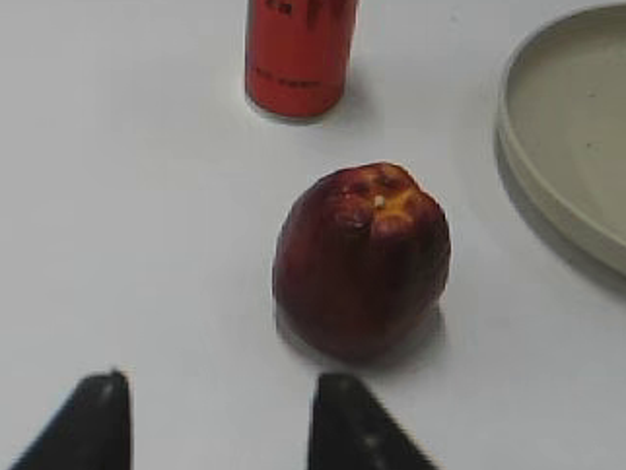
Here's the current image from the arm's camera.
What width must the gripper clear to close on the apple, in centimeters? Answer: 7.3
Tell me the distance from the viewpoint to the apple. Answer in centimeters. Answer: 33.4
